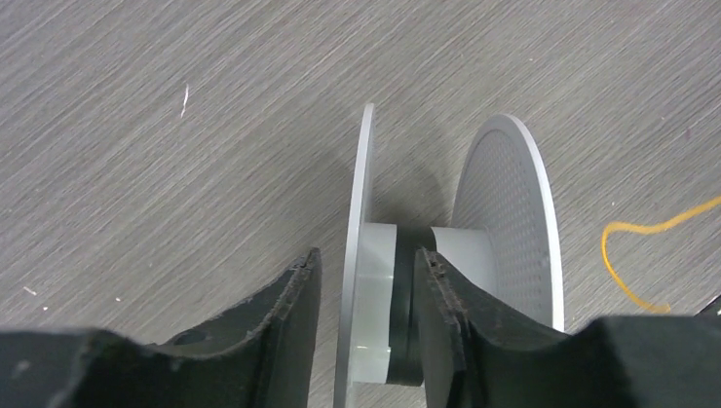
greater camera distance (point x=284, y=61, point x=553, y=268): Point x=284, y=61.
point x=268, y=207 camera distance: 0.323 m.
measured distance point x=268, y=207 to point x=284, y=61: 0.112 m.
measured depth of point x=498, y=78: 0.316 m.
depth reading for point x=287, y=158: 0.323 m.
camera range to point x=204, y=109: 0.326 m.
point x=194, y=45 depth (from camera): 0.327 m.
